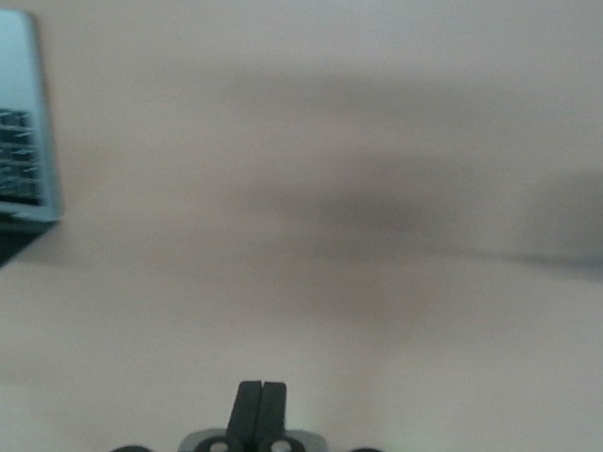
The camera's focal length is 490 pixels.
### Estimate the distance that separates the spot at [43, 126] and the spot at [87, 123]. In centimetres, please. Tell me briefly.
The spot at [43, 126] and the spot at [87, 123] are 4.4 centimetres apart.

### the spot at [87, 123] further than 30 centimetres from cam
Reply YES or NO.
YES

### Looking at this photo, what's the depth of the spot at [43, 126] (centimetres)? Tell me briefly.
The distance from the camera to the spot at [43, 126] is 48.2 centimetres.

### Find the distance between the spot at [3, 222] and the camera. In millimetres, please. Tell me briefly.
The distance from the camera to the spot at [3, 222] is 530 millimetres.

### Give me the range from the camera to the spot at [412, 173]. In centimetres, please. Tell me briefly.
The spot at [412, 173] sits 47.9 centimetres from the camera.

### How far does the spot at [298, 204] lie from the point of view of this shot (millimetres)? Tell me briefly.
In camera coordinates, the spot at [298, 204] has a depth of 503 millimetres.

